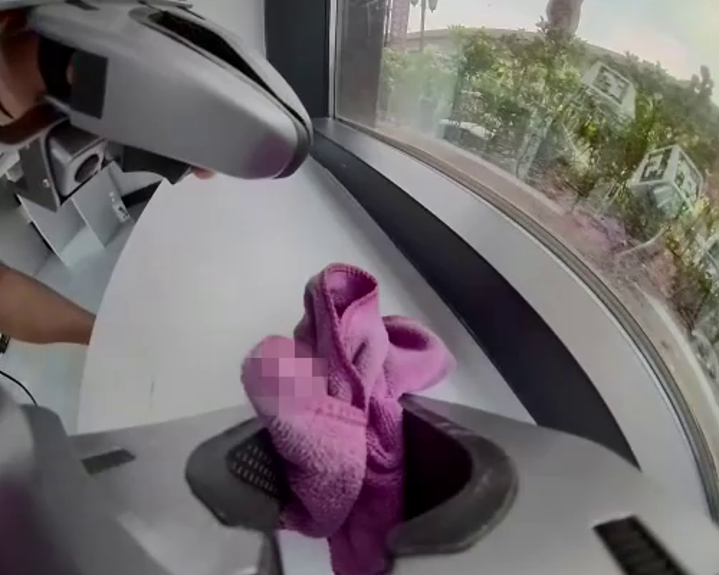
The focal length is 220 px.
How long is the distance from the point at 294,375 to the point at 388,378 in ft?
0.161

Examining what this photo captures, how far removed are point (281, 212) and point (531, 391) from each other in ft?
0.900

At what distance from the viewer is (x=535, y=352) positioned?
9.5cm

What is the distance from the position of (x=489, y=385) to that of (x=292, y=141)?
0.516ft

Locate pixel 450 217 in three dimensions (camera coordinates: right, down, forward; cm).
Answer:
(6.3, -4.8, 13.8)

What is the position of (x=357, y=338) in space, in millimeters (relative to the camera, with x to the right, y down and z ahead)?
(-1, 23, 94)

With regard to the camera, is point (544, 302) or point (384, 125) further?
point (384, 125)

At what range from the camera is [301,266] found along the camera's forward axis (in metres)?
0.178

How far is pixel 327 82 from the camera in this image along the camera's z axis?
343mm

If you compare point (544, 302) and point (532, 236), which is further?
point (532, 236)

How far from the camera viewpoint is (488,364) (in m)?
0.125

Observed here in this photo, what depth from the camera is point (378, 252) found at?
0.190 meters

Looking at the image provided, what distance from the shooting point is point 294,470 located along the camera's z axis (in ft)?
0.178

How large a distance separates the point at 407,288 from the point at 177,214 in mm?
314

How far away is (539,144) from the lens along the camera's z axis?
4.87 inches

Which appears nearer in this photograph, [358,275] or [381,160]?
[358,275]

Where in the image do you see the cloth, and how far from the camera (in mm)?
[335, 398], 67 mm

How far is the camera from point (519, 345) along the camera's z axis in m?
0.103
